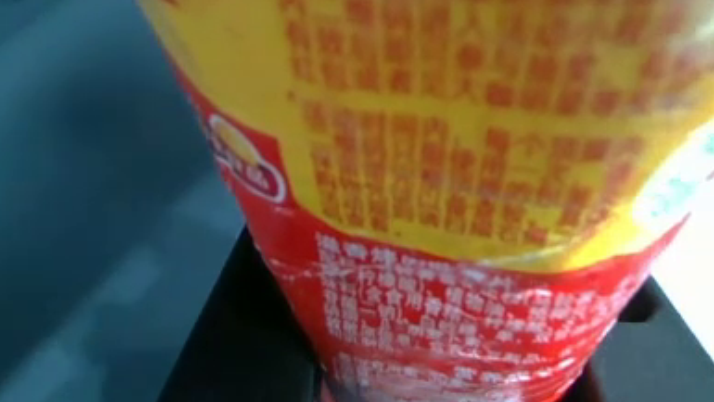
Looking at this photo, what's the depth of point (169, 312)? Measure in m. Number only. 0.259
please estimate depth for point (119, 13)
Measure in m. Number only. 0.341
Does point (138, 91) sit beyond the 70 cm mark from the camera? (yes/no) no
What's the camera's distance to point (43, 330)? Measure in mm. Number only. 252
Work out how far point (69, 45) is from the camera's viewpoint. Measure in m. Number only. 0.327
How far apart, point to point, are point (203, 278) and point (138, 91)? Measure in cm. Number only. 11.3
